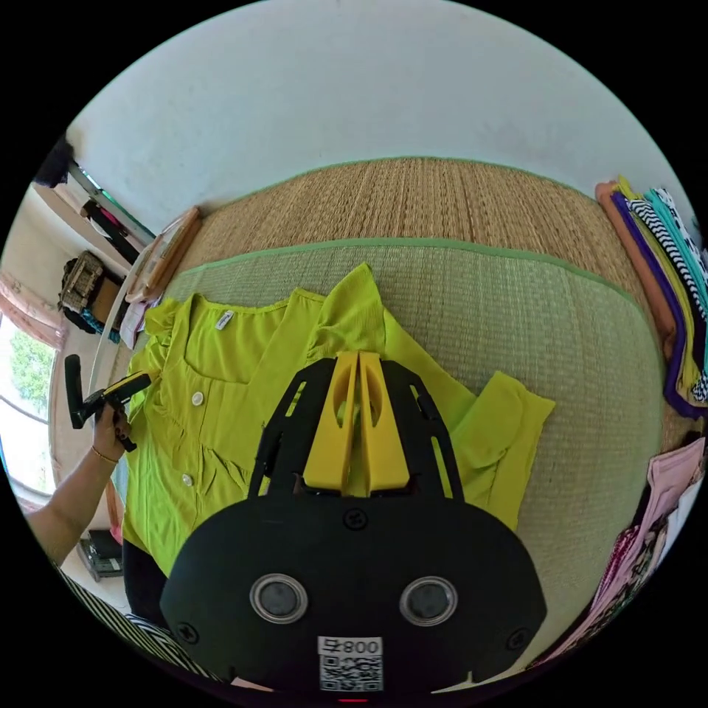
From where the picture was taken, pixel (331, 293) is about 19.9 centimetres away.
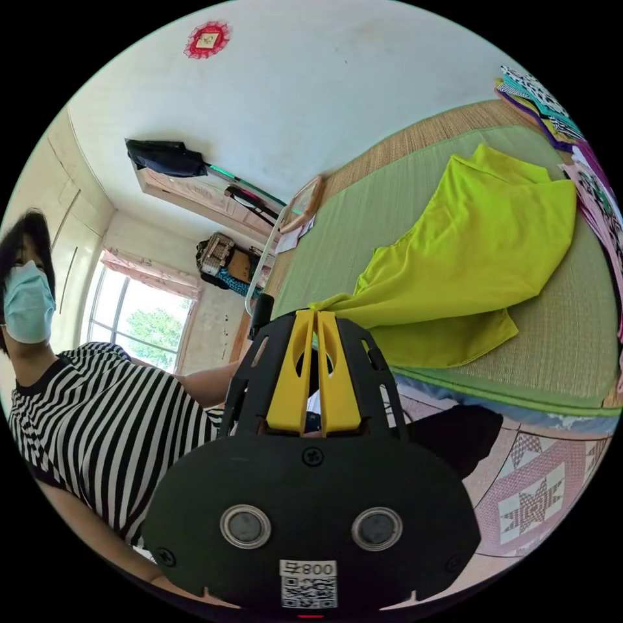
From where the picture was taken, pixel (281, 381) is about 7.3 centimetres away.
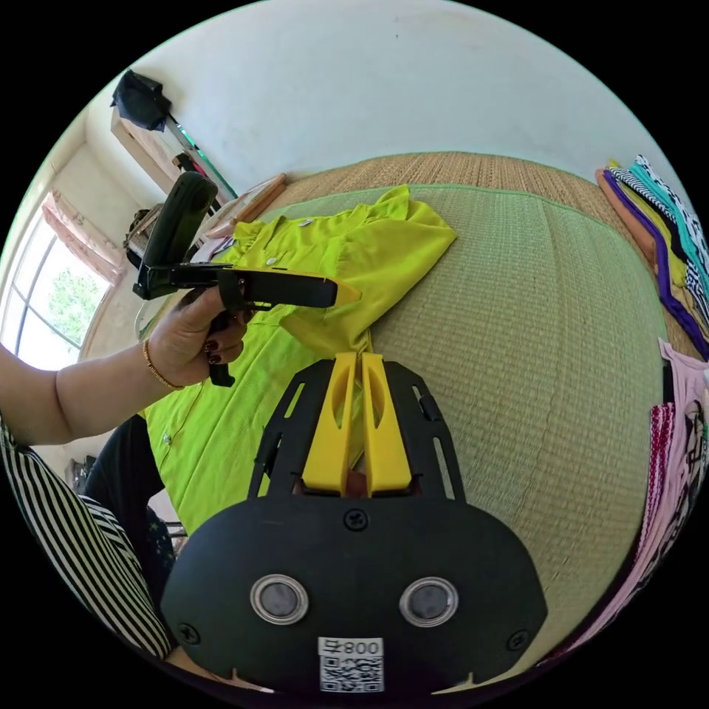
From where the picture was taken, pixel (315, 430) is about 7.5 centimetres away.
